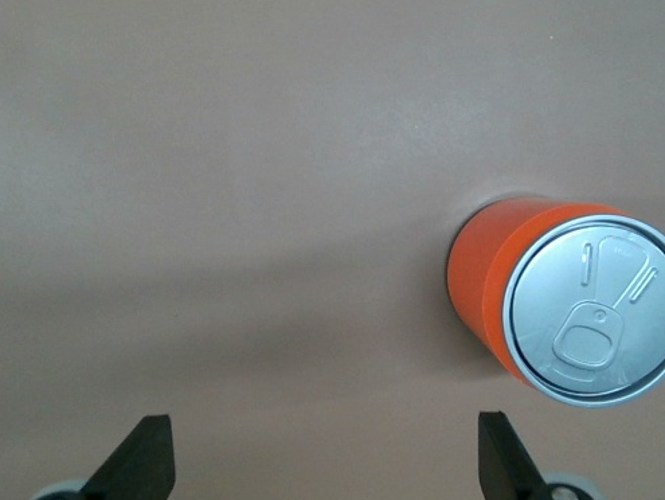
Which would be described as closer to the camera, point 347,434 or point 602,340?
point 602,340

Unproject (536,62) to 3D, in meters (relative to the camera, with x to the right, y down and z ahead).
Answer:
(0.239, -0.219, 0.586)

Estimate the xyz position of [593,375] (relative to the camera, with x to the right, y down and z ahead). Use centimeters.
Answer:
(22.4, 10.8, 43.6)

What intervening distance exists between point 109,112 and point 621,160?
0.609 meters

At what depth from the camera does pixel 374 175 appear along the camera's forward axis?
0.613 meters

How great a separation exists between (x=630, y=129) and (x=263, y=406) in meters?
0.557

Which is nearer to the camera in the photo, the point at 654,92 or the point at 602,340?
the point at 602,340

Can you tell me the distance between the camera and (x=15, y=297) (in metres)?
0.651

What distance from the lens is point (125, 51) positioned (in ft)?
1.987

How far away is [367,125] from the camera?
60.5 centimetres

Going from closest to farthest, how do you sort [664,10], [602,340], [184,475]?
[602,340] → [664,10] → [184,475]

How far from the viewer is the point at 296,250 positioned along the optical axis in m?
0.629

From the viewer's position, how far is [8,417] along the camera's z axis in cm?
67.1

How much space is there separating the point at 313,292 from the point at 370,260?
79mm

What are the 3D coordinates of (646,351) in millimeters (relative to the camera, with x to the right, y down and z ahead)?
(270, 87, 432)

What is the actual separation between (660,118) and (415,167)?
0.975ft

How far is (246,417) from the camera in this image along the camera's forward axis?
0.660 meters

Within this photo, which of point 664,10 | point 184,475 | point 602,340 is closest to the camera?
point 602,340

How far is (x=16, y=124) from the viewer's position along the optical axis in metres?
0.623

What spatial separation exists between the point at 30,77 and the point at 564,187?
64.3cm

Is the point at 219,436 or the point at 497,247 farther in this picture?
the point at 219,436

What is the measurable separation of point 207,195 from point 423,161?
26.0cm

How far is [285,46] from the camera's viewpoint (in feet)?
1.958
